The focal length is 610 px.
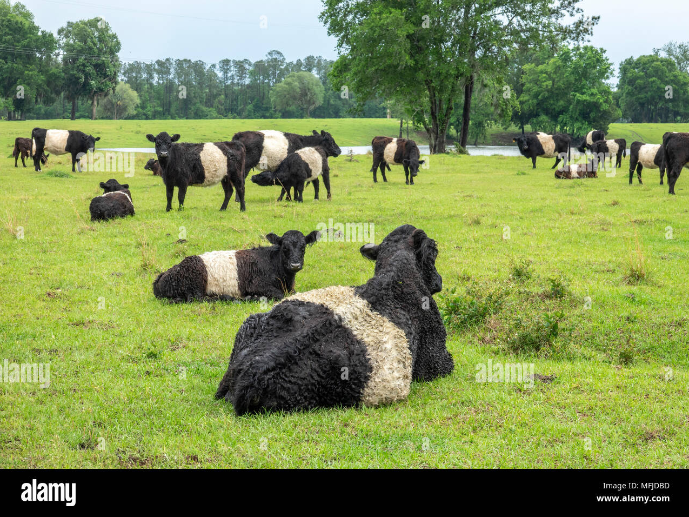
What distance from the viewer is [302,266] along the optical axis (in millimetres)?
10079

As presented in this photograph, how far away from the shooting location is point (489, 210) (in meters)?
17.7

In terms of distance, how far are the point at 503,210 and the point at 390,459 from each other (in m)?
14.5

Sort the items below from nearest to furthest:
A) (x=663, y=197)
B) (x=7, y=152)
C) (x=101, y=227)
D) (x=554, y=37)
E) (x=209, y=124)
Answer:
(x=101, y=227) < (x=663, y=197) < (x=7, y=152) < (x=554, y=37) < (x=209, y=124)

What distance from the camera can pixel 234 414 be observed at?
17.2ft

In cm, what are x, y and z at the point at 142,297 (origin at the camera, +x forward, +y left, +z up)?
(994, 329, -63)

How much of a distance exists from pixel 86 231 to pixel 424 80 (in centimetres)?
3277

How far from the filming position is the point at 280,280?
10.3 metres

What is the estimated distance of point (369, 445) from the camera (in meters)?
4.66

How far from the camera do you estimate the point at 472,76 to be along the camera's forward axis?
1774 inches

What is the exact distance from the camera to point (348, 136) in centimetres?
7450

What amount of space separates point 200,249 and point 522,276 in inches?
255

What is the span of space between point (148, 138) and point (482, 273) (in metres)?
11.0

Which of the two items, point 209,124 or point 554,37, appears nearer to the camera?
point 554,37

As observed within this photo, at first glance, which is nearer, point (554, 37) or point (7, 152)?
point (7, 152)

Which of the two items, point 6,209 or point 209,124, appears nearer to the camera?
point 6,209

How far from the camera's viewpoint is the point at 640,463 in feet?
14.3

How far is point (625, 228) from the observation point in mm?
15006

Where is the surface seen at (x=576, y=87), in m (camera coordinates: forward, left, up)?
(74.02, -28.30, 20.83)

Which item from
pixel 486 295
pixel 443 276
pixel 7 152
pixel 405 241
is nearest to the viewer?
pixel 405 241

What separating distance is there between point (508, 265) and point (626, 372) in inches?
194

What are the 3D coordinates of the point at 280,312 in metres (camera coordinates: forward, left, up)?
(5.75, 0.60, -0.51)

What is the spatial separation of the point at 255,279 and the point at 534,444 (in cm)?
634
